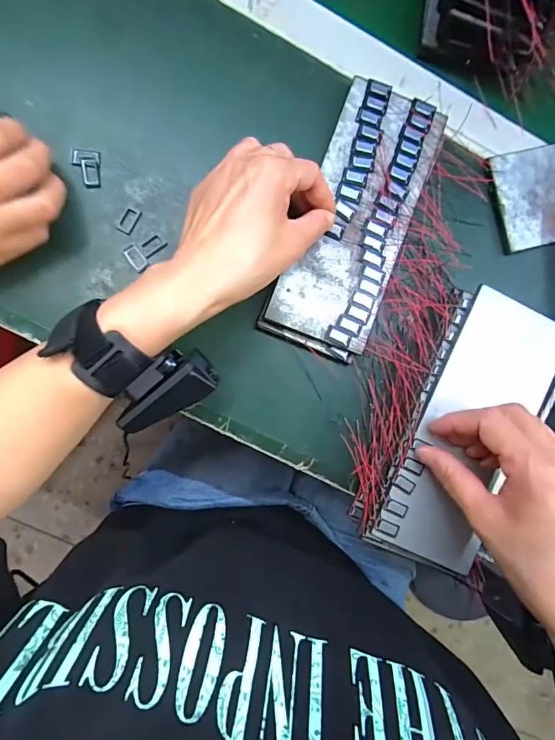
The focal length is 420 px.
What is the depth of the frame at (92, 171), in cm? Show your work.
Endpoints: (91, 155), (92, 188)
Real size ~ 2.5 cm
Size in the image = sqrt((92 - 91)**2 + (188 - 155)**2) = 33 px
Depth = focal length * real size / size in the image = 420 * 2.5 / 33 = 31.8 cm
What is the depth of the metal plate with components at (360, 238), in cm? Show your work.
Endpoints: (405, 96), (306, 347)
Real size ~ 21.2 cm
Size in the image = sqrt((405 - 306)**2 + (347 - 96)**2) = 270 px
Depth = focal length * real size / size in the image = 420 * 21.2 / 270 = 33.0 cm
